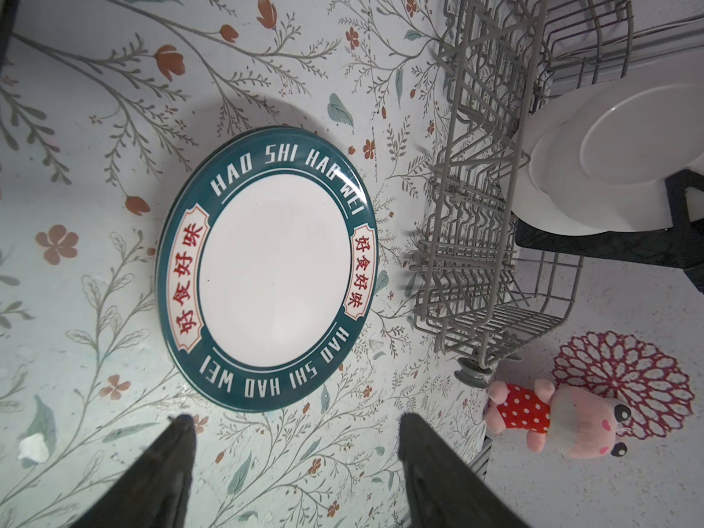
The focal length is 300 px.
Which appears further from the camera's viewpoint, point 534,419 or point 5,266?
point 534,419

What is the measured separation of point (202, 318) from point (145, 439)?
3.01 inches

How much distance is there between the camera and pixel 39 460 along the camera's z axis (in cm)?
12.3

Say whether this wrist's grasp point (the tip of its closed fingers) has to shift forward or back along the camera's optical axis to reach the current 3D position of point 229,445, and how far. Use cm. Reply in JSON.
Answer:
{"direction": "back", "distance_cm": 1.8}

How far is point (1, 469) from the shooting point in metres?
0.113

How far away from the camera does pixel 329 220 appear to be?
0.715 ft

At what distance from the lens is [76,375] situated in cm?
12.8

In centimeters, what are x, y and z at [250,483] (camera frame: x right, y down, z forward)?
(-8.0, 16.0, 22.0)

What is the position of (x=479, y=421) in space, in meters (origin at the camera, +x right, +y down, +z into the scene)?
(0.239, 0.286, 0.621)

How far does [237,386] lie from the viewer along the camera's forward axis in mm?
176

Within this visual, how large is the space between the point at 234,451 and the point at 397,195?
25.7 cm

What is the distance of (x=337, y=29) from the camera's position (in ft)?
0.699

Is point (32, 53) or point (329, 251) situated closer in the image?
point (32, 53)

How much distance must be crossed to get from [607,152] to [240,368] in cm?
46.0

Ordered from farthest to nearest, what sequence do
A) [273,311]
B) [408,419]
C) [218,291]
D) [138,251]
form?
[273,311], [218,291], [138,251], [408,419]

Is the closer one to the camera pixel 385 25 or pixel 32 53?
pixel 32 53

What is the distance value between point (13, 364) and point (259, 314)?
0.121 metres

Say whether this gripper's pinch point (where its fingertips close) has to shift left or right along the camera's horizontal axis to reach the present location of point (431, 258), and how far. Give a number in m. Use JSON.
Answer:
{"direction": "right", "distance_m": 0.093}

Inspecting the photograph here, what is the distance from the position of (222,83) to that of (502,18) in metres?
0.378

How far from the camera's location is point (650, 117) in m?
0.377

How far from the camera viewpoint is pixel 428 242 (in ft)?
1.132

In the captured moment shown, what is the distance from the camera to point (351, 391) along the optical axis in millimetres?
299

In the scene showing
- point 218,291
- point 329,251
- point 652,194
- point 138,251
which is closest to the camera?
point 138,251

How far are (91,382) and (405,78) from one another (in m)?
0.316

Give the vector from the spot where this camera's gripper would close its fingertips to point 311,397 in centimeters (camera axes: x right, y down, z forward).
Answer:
(-2.2, 5.9, 16.2)

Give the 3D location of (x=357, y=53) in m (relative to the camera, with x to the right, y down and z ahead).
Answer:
(0.002, -0.152, 0.230)

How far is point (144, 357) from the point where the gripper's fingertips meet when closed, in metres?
0.116
